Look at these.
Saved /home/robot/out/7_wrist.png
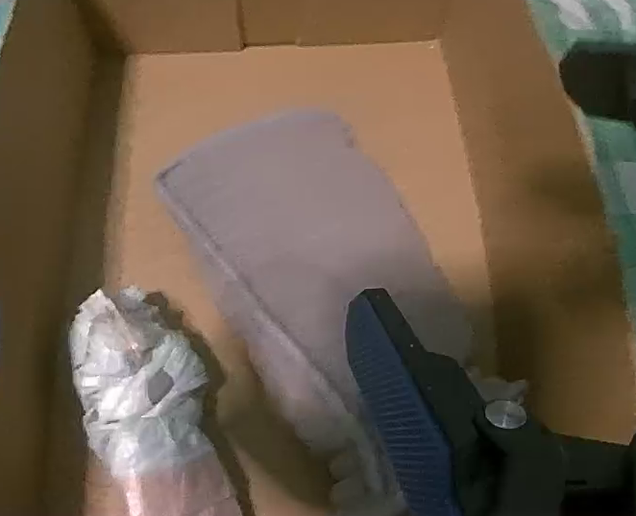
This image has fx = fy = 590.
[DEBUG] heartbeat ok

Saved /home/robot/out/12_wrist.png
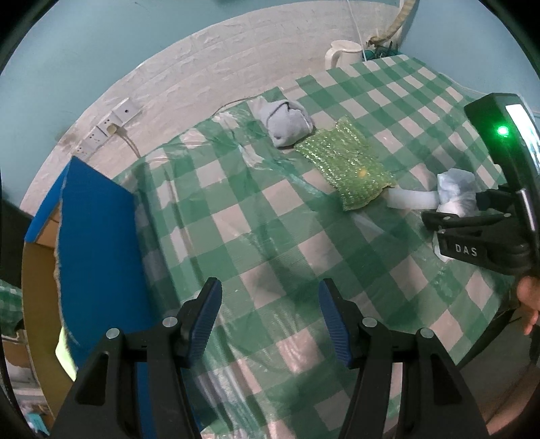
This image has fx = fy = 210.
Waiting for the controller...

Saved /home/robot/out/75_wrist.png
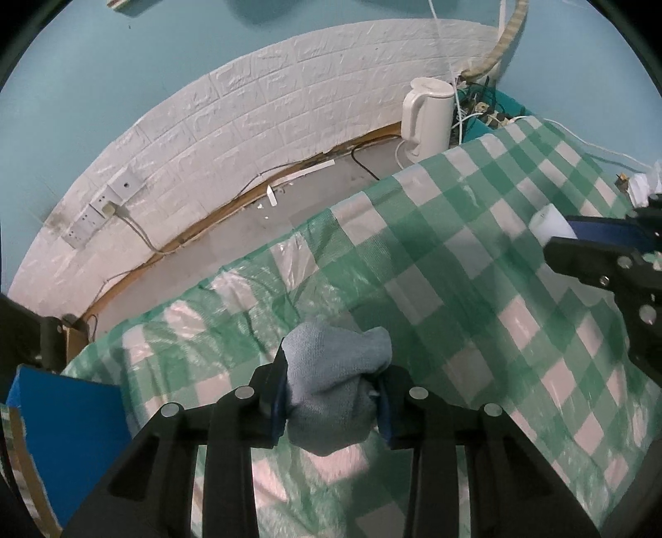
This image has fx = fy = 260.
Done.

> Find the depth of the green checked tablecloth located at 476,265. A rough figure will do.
7 inches
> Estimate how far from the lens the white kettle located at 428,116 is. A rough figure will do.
20 inches
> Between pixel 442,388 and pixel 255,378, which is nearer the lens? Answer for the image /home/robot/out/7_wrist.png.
pixel 442,388
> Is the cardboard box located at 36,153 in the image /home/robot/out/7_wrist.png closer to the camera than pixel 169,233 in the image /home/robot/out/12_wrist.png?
no
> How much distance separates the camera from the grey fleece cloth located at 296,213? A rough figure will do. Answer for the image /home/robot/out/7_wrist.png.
10 inches
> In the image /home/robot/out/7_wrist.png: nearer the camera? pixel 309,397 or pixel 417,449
pixel 417,449
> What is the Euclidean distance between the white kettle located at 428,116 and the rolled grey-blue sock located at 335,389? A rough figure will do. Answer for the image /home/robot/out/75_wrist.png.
27 inches
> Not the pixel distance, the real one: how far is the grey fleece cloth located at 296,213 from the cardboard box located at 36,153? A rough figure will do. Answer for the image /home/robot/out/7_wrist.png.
5 inches
